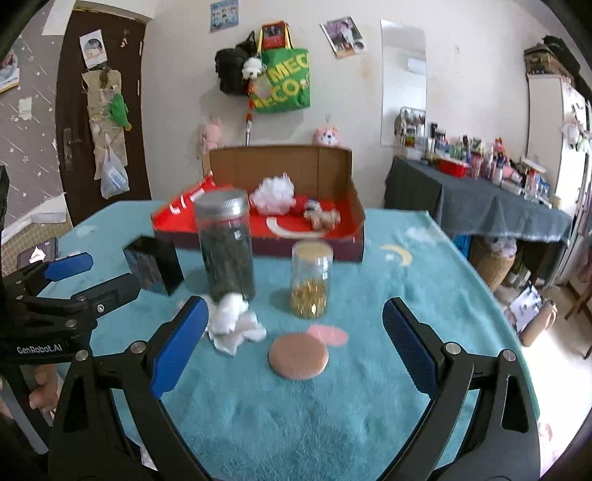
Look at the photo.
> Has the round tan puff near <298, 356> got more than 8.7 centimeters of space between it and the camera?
yes
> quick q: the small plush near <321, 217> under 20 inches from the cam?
yes
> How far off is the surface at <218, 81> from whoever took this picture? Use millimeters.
1189
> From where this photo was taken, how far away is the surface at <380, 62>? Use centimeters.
101.1
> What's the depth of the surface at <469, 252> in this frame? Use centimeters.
109.0
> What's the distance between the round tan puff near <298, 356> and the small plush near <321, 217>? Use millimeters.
264
